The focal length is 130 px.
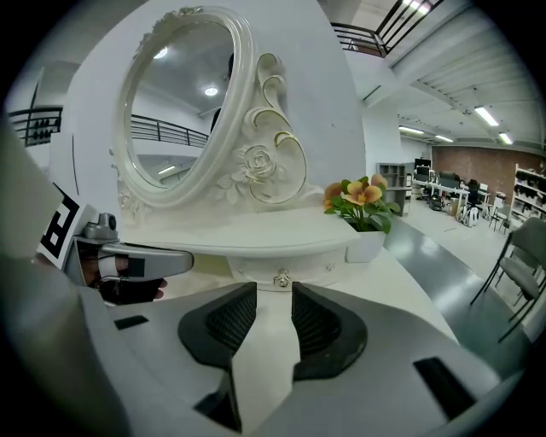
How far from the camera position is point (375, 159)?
2438 millimetres

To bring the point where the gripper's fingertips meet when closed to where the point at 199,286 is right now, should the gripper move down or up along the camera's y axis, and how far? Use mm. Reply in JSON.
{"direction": "down", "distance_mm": 72}

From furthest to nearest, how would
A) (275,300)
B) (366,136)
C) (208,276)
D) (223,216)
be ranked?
(366,136)
(223,216)
(208,276)
(275,300)

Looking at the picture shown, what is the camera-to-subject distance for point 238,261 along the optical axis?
6.71 inches

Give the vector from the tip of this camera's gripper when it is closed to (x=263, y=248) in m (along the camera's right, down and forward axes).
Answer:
(-0.005, -0.021, 0.029)

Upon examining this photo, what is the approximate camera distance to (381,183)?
0.567 feet

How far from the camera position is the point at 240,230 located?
19.0 centimetres

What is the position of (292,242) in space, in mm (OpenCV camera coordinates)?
(20, 26, 137)

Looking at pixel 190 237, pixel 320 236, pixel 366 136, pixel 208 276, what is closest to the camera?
pixel 320 236

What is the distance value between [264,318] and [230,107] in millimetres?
337

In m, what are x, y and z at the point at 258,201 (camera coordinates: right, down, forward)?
(-0.030, -0.034, 0.251)

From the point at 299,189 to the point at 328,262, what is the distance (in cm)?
13.6

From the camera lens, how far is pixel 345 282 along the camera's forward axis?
0.170m

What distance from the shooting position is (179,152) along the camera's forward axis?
3190 millimetres

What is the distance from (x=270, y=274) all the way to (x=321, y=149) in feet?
0.814

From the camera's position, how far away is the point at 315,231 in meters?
0.155

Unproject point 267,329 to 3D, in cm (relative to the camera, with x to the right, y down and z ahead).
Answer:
(-0.8, 13.1, 12.5)

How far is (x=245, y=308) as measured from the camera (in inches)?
3.37

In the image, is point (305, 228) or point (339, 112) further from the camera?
point (339, 112)

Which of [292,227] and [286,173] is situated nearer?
[292,227]

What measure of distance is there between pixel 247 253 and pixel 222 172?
0.185 metres

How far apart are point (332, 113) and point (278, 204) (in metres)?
0.223

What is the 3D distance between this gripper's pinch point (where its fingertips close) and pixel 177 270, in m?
0.099

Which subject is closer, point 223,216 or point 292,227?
point 292,227

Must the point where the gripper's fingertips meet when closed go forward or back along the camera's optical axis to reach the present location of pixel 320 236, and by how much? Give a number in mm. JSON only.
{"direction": "forward", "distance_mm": 35}

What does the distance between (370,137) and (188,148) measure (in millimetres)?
5188

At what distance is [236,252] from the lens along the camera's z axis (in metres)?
0.141
